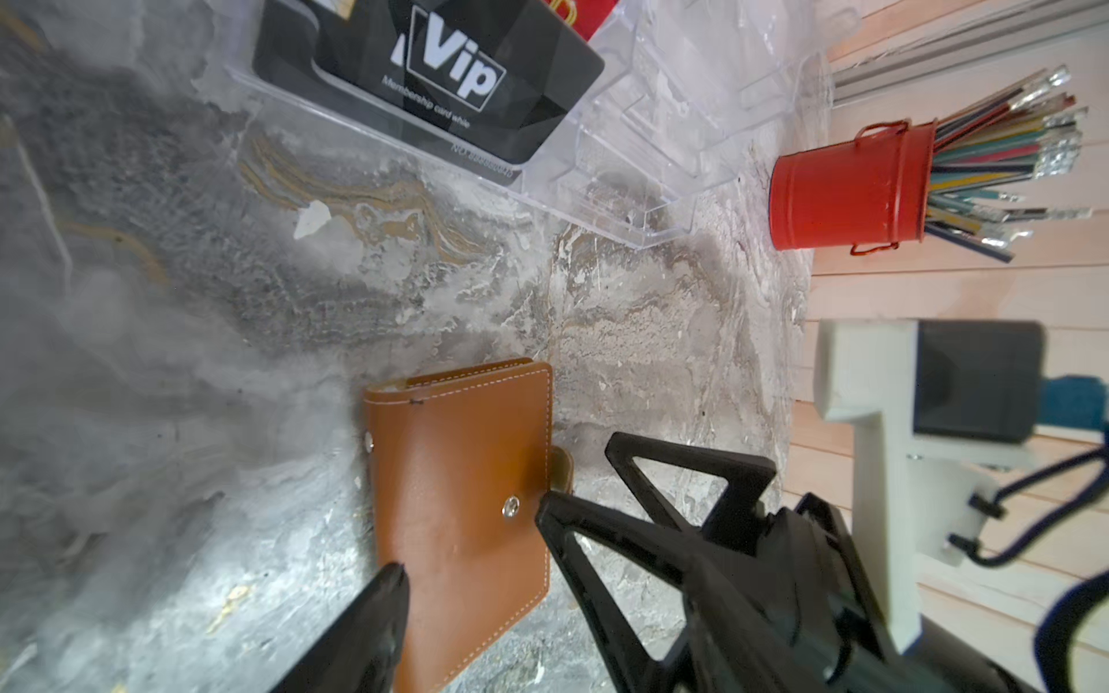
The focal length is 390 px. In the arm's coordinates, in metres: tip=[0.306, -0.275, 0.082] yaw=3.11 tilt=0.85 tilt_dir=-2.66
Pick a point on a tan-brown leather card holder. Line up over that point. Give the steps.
Tan-brown leather card holder: pixel (460, 427)
Going straight down, the gripper lands at: (424, 505)
Gap right in the picture ≈ 0.013 m
Gap up in the picture ≈ 0.023 m
Picture right, in the arm's axes = (cos(yaw), sin(yaw)) = (cos(3.11), sin(3.11)) = (-1.000, 0.032)
Picture up, in the arm's axes = (-sin(yaw), cos(yaw)) = (-0.032, -1.000)
Move = gap right * picture right + gap up * picture up = 0.013 * (-1.000, 0.032) + 0.023 * (-0.032, -1.000) = (-0.014, -0.023) m
Goal = tip + move = (0.306, -0.275) + (-0.014, -0.023) = (0.292, -0.298) m
Distance to move = sqrt((-0.014)^2 + (-0.023)^2) = 0.027 m
Lined up already (within 0.02 m)? 0.027 >= 0.02, so no
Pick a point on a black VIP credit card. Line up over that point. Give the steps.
Black VIP credit card: pixel (487, 68)
Going straight down, the gripper lands at: (424, 505)
Gap right in the picture ≈ 0.012 m
Gap up in the picture ≈ 0.128 m
Picture right, in the arm's axes = (cos(yaw), sin(yaw)) = (cos(3.11), sin(3.11)) = (-1.000, 0.032)
Picture up, in the arm's axes = (-sin(yaw), cos(yaw)) = (-0.032, -1.000)
Move = gap right * picture right + gap up * picture up = 0.012 * (-1.000, 0.032) + 0.128 * (-0.032, -1.000) = (-0.016, -0.128) m
Goal = tip + move = (0.306, -0.275) + (-0.016, -0.128) = (0.290, -0.403) m
Distance to move = sqrt((-0.016)^2 + (-0.128)^2) = 0.129 m
Lined up already (within 0.02 m)? 0.129 >= 0.02, so no
